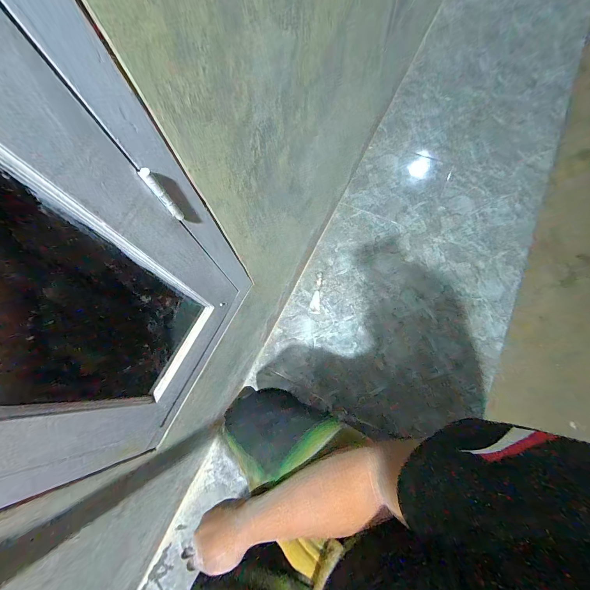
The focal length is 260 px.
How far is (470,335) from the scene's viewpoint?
1006 millimetres

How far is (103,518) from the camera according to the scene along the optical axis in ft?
1.62

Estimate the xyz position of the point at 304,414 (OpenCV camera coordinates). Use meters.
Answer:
(0.018, 0.216, 0.477)

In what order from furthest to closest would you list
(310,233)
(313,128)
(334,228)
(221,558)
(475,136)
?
(475,136), (334,228), (310,233), (313,128), (221,558)

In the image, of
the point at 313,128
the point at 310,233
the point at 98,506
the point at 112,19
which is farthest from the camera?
the point at 310,233

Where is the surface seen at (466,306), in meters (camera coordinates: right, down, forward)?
(0.677, 0.044, 1.043)

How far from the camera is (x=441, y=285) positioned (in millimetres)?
1075

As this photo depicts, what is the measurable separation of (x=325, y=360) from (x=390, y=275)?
44.3 cm

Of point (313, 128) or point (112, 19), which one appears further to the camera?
point (313, 128)

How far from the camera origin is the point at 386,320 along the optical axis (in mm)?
1053

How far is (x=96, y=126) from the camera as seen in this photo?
0.22 m

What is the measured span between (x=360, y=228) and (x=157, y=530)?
130.7 centimetres

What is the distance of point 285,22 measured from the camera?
38.7cm

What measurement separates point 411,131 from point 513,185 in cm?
57.8

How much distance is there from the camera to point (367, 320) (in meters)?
1.06

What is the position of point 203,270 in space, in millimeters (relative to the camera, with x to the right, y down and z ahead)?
(-157, -42, 454)

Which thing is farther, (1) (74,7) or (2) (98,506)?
(2) (98,506)

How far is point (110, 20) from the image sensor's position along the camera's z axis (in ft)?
0.66

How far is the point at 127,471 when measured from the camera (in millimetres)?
505

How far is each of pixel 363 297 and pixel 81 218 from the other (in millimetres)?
971

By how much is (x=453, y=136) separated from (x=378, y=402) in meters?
1.39

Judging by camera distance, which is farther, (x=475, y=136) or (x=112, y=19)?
(x=475, y=136)

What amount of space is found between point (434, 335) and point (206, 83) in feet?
3.41
